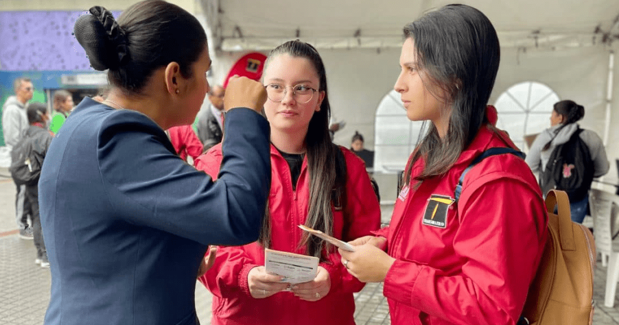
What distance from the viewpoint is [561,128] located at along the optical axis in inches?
203

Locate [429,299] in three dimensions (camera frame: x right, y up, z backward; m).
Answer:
(0.31, -0.35, -1.15)

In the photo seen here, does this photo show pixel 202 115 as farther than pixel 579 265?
Yes

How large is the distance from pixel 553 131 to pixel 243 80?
16.7 feet

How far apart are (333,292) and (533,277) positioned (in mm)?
683

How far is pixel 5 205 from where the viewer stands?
8804 millimetres

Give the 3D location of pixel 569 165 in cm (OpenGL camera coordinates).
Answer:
(293, -4, -506)

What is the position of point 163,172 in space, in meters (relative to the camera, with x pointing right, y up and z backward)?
(-0.29, -0.02, -0.89)

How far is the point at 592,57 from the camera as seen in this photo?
7169 millimetres

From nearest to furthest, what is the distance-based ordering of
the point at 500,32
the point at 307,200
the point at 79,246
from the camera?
the point at 79,246 < the point at 307,200 < the point at 500,32

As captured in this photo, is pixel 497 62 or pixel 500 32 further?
pixel 500 32

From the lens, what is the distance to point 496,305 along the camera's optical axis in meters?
1.07

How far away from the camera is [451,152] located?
124 centimetres

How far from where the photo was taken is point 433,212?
4.05 ft

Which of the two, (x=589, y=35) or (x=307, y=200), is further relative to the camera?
(x=589, y=35)

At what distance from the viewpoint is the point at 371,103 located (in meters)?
7.56

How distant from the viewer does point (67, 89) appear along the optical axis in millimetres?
15540

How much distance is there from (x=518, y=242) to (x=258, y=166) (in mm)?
650

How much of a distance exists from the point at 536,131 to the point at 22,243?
8380 millimetres

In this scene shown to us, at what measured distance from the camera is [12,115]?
7046 millimetres

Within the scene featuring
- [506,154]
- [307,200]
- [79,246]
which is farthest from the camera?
[307,200]

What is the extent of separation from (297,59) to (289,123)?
0.81ft

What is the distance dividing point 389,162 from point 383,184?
510mm
